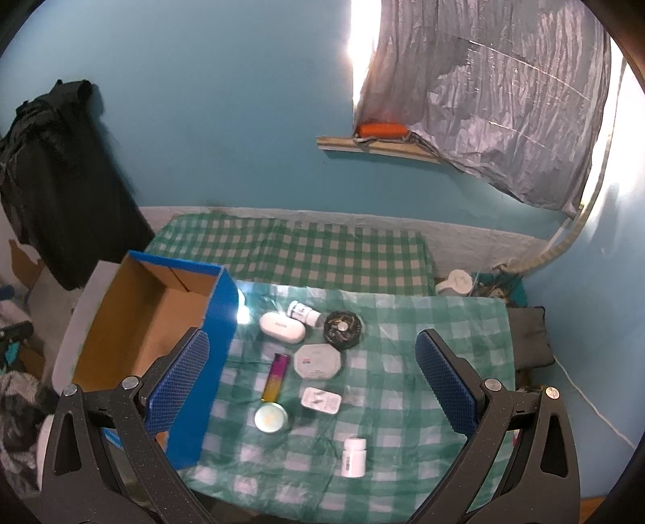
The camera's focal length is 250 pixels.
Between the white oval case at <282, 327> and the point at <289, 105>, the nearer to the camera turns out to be the white oval case at <282, 327>.
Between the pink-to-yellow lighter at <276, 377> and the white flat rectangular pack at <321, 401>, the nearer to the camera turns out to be the white flat rectangular pack.
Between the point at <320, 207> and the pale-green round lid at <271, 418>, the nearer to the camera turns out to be the pale-green round lid at <271, 418>.
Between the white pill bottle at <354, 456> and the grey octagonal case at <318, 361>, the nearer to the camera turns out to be the white pill bottle.
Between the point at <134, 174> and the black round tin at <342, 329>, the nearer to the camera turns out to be the black round tin at <342, 329>.
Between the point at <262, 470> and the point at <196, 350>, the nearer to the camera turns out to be the point at <196, 350>.
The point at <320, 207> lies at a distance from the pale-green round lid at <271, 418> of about 80cm.
